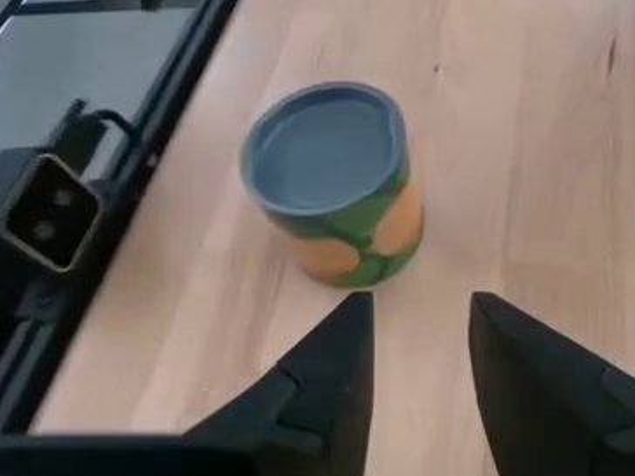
Query: Of the surface at <311, 421> and the surface at <147, 299>, is the latter farther from the camera?
Result: yes
Query: quick check: the surface at <597, 222> or the surface at <585, 450> closer to cam? Tell me briefly.
Result: The surface at <585, 450>, by the look of it.
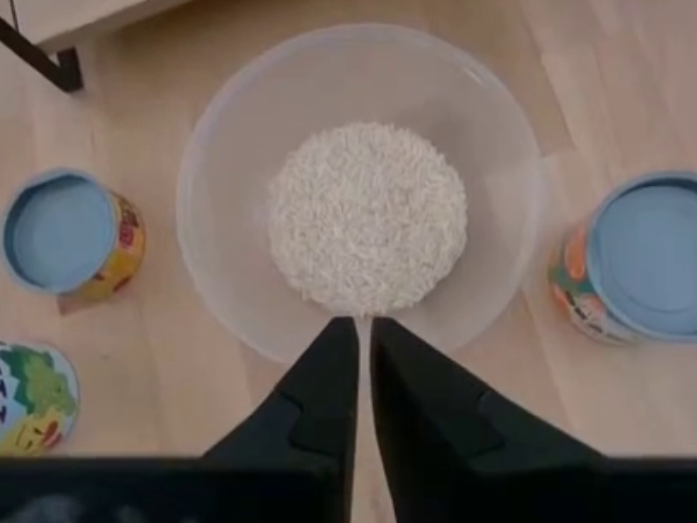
Query: Of the surface at <685, 226> and the surface at <405, 40>, is the latter farther from the camera?
Result: yes
